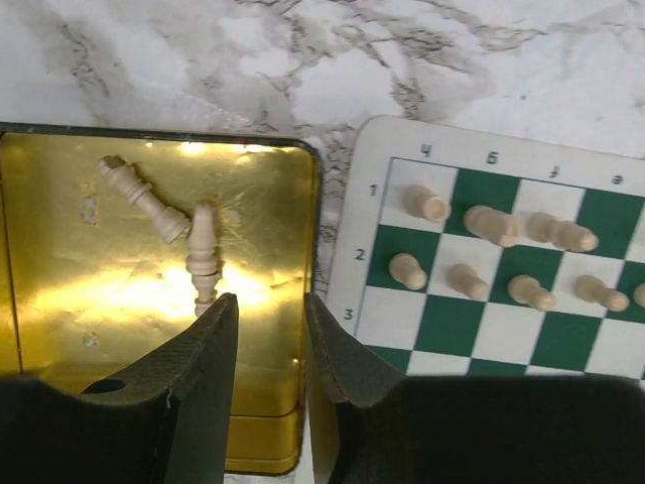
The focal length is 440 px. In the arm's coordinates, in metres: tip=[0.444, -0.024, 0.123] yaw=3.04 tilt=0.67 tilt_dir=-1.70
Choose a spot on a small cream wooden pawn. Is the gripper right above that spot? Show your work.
Small cream wooden pawn: pixel (591, 291)
Where the gripper would land: (273, 245)
Gap right in the picture: about 0.184 m
Gap up in the picture: about -0.028 m
Picture right, in the arm's axes = (cos(yaw), sin(yaw)) = (cos(3.04), sin(3.04)) = (-0.995, 0.101)
Picture up, in the arm's axes = (-sin(yaw), cos(yaw)) = (-0.101, -0.995)
Move = gap right * picture right + gap up * picture up = 0.184 * (-0.995, 0.101) + (-0.028) * (-0.101, -0.995) = (-0.180, 0.046) m
New position = tip + move = (0.444, -0.024) + (-0.180, 0.046) = (0.264, 0.022) m
Distance to move = sqrt((-0.180)^2 + 0.046^2) = 0.186 m
Lined up (within 0.02 m)? 0.186 >= 0.02, so no
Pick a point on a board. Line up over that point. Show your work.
Board: pixel (439, 333)
Where the gripper would land: (273, 245)
Gap right in the picture: about 0.099 m
Gap up in the picture: about -0.055 m
Picture right, in the arm's axes = (cos(yaw), sin(yaw)) = (cos(3.04), sin(3.04)) = (-0.995, 0.101)
Picture up, in the arm's axes = (-sin(yaw), cos(yaw)) = (-0.101, -0.995)
Move = gap right * picture right + gap up * picture up = 0.099 * (-0.995, 0.101) + (-0.055) * (-0.101, -0.995) = (-0.093, 0.065) m
New position = tip + move = (0.444, -0.024) + (-0.093, 0.065) = (0.351, 0.041) m
Distance to move = sqrt((-0.093)^2 + 0.065^2) = 0.113 m
Lined up to begin with (within 0.02 m)? 0.113 >= 0.02, so no
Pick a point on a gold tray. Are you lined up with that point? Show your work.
Gold tray: pixel (69, 286)
Where the gripper would land: (273, 245)
Gap right in the picture: about -0.119 m
Gap up in the picture: about -0.023 m
Picture right, in the arm's axes = (cos(yaw), sin(yaw)) = (cos(3.04), sin(3.04)) = (-0.995, 0.101)
Picture up, in the arm's axes = (-sin(yaw), cos(yaw)) = (-0.101, -0.995)
Move = gap right * picture right + gap up * picture up = -0.119 * (-0.995, 0.101) + (-0.023) * (-0.101, -0.995) = (0.121, 0.011) m
New position = tip + move = (0.444, -0.024) + (0.121, 0.011) = (0.565, -0.013) m
Distance to move = sqrt(0.121^2 + 0.011^2) = 0.121 m
Lined up (within 0.02 m)? 0.121 >= 0.02, so no
